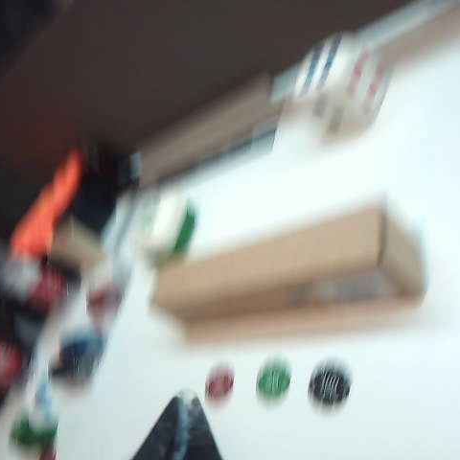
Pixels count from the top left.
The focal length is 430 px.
Robot self-check: advance 11cm in gripper direction; still short of the red chip at pixel (218,383)?
A. No B. Yes
B
Should the TCP slide left or right to align with the black chip at pixel (330,382)?
A. left B. right
B
How far ahead, along the approach direction, is the rectangular box at pixel (356,258) from the gripper fingers?
A. 22cm B. 14cm C. 9cm
A
Say the depth of the black chip at pixel (330,382).
A. 37cm B. 71cm
A
To get my fingers lined up with the rectangular box at pixel (356,258), which way and how far do I move sideways?
A. right 11cm B. left 11cm
A
